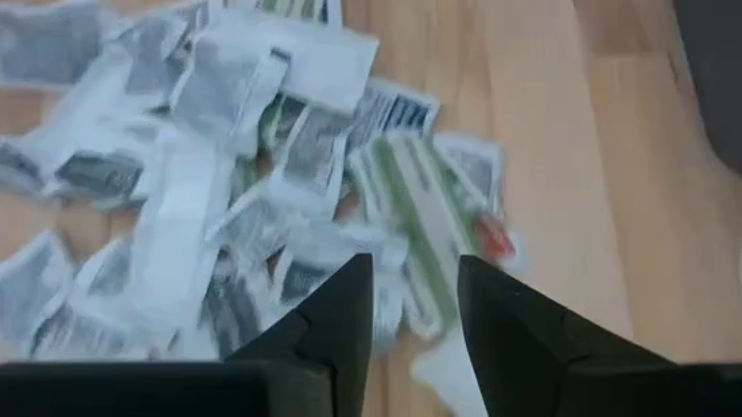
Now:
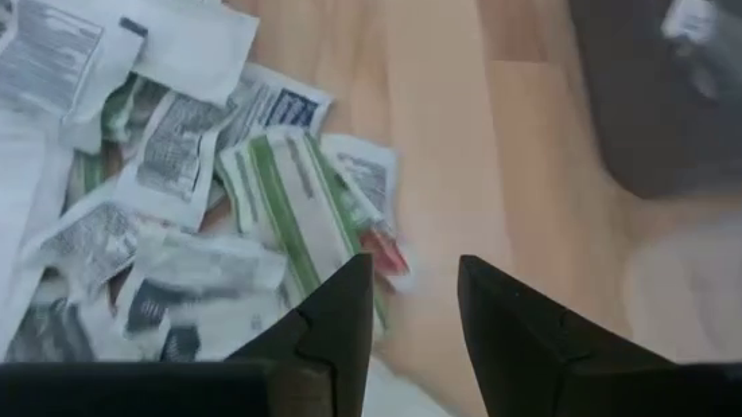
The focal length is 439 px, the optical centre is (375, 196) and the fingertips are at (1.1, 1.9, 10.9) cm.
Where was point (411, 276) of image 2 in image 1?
[517, 258]
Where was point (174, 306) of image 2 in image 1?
[318, 279]
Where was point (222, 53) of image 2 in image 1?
[349, 71]
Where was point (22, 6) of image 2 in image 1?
[198, 48]
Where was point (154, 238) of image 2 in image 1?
[298, 225]
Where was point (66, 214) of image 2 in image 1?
[232, 207]
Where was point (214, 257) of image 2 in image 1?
[347, 241]
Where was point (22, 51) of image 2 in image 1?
[198, 82]
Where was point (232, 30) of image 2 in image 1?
[357, 51]
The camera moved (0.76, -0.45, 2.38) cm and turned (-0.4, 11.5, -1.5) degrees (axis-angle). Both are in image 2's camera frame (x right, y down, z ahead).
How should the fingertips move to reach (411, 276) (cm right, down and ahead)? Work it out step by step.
Match in image 1: (517, 258)
Lens distortion: small
Corrected for the turn = (517, 258) rotated by (0.4, -11.5, 1.5) degrees = (423, 255)
Shift in y = 255 - 276 = -21 px
Pixels from centre = 255 - 196 = 59 px
Depth = (focal length * move down - pixels from centre * move ahead) / shift = (439 * (-0.45) - 59 * 2.38) / (-21) = (-197.55 - 140.42) / (-21) = -337.97 / (-21) = 16.1 cm
Right of the camera = (x - centre x) * depth / focal length = (411 - 375) * 16.1 / 439 = 1.3 cm
Down from the camera = (y - centre y) * depth / focal length = (276 - 196) * 16.1 / 439 = 2.9 cm
Offset = (right, down, depth) - fingertips = (1.3, 2.9, 16.1) - (1.1, 1.9, 10.9) = (0.2, 1.0, 5.2) cm
Is that point where the fingertips would close? no
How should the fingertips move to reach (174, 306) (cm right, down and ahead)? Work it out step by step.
Match in image 1: (318, 279)
Lens distortion: small
Corrected for the turn = (318, 279) rotated by (0.4, -11.5, 1.5) degrees = (223, 277)
Shift in x = 223 - 174 = 49 px
Pixels from centre = 223 - 375 = -152 px
Depth = (focal length * move right - pixels from centre * move ahead) / shift = (439 * 0.76 - (-152) * 2.38) / 49 = (333.64 - (-361.76)) / 49 = 695.4 / 49 = 14.2 cm
Right of the camera = (x - centre x) * depth / focal length = (174 - 375) * 14.2 / 439 = -6.5 cm
Down from the camera = (y - centre y) * depth / focal length = (306 - 196) * 14.2 / 439 = 3.6 cm
Offset = (right, down, depth) - fingertips = (-6.5, 3.6, 14.2) - (1.1, 1.9, 10.9) = (-7.6, 1.7, 3.3) cm
Is that point where the fingertips would close? no
